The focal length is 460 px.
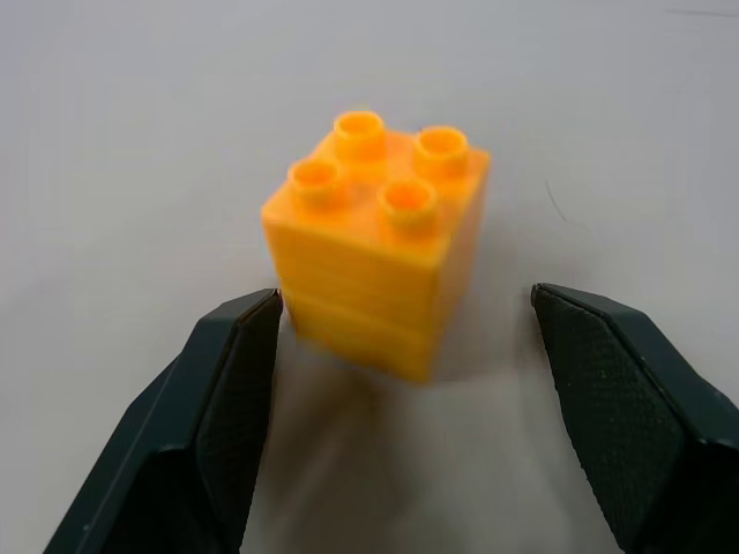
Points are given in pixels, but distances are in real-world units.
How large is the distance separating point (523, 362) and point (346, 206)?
53 mm

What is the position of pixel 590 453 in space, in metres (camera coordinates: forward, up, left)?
(0.075, -0.029, -0.037)

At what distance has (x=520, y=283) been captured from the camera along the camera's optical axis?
0.111 metres

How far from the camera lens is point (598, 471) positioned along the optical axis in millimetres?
72

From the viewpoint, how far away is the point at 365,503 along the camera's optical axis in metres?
0.083

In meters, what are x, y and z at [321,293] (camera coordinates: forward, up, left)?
(0.087, -0.003, 0.009)

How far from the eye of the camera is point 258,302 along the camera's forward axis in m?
0.086

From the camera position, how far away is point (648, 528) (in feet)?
0.203

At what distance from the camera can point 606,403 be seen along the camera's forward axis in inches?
2.78

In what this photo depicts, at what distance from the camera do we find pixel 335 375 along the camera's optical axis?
99 millimetres

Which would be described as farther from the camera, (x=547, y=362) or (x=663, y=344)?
(x=547, y=362)

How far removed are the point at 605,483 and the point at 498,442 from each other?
2.2 centimetres

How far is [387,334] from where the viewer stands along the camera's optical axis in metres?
0.087

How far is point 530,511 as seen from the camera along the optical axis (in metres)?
0.081

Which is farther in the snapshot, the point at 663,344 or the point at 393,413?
the point at 393,413

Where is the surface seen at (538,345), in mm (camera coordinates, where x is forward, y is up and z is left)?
(103, -15, -38)

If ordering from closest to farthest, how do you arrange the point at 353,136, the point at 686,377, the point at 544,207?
1. the point at 686,377
2. the point at 353,136
3. the point at 544,207

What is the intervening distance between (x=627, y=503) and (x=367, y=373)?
52 millimetres

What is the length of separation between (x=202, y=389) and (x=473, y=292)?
69 millimetres

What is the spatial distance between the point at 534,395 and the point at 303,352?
0.051 m

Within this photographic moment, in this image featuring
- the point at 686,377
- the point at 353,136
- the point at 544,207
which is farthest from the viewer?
the point at 544,207

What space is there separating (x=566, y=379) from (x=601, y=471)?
1.9cm

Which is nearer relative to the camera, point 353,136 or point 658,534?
point 658,534
